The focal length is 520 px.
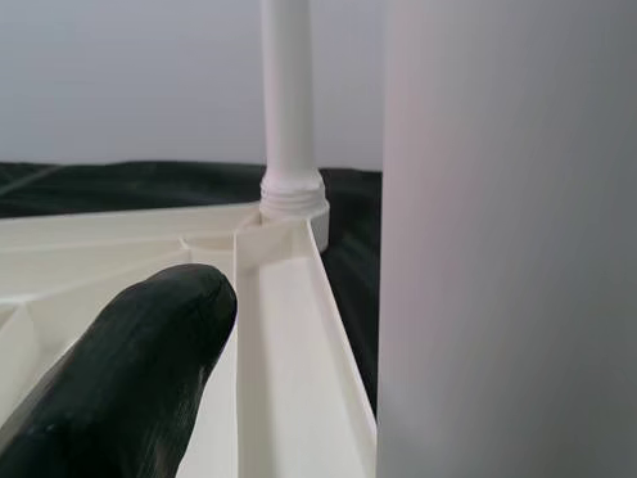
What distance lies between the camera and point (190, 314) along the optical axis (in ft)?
0.261

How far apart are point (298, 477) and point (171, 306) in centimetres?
13.5

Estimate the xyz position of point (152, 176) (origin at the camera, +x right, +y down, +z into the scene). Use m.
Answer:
(-0.169, -0.064, 0.537)

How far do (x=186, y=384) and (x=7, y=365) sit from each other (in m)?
0.220

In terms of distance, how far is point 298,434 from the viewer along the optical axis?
208 millimetres

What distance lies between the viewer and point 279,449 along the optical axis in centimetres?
20.1

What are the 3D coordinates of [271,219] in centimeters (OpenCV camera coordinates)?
(-3.5, -1.5, 39.7)

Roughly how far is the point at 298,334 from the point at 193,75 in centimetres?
39.9

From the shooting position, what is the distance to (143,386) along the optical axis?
0.064 m

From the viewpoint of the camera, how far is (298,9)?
354mm

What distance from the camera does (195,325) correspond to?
0.261 ft

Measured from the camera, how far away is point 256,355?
0.261 m

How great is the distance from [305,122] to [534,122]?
1.095 ft

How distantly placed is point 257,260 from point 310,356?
0.388 feet

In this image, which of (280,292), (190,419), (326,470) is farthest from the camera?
(280,292)

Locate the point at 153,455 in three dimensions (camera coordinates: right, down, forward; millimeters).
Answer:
(-20, 27, 65)

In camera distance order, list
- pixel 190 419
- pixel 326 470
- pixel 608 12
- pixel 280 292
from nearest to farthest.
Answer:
pixel 608 12
pixel 190 419
pixel 326 470
pixel 280 292

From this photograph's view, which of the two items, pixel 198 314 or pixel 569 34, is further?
pixel 198 314

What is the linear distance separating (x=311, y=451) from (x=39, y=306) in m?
0.175

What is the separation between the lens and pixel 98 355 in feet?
0.212

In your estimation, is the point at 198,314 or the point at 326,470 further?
the point at 326,470

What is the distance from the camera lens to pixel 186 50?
0.565m

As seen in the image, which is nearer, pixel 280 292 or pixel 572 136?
pixel 572 136
